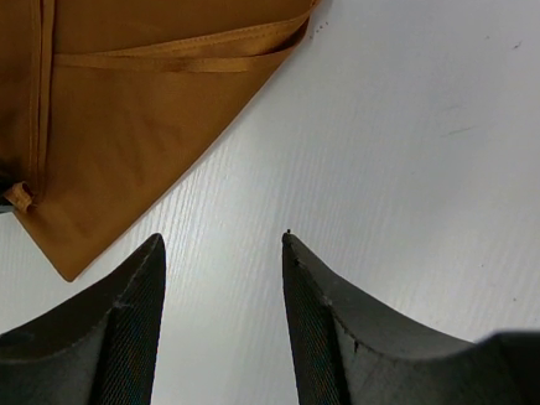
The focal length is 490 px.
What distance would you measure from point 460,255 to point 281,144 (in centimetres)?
12.4

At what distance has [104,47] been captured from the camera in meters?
0.319

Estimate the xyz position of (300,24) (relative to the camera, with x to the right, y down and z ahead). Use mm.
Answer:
(18, -107, 286)

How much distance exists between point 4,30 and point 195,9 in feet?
0.494

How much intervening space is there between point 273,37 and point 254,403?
0.244 m

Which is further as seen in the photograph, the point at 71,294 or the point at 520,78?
the point at 71,294

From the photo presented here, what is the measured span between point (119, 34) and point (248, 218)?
0.152 m

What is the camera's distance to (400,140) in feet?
0.955

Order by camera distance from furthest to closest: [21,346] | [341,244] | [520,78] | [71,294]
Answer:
1. [71,294]
2. [341,244]
3. [520,78]
4. [21,346]

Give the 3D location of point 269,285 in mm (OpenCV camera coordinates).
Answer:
(-1, 54, 324)

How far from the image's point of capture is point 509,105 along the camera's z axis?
0.276m

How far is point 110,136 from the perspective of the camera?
1.076ft

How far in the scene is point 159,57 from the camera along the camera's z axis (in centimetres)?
31.1

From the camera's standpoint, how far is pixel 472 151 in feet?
0.932

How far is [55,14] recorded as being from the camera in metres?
0.324

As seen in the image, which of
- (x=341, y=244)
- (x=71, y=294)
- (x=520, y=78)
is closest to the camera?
(x=520, y=78)

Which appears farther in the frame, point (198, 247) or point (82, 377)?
point (198, 247)

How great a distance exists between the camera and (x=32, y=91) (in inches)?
13.16

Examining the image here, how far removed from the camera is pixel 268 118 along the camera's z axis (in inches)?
12.03

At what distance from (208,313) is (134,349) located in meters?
0.240

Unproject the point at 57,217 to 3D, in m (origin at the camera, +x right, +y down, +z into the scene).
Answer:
(-0.157, 0.011, 0.347)

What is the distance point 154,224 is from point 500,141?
0.223 meters
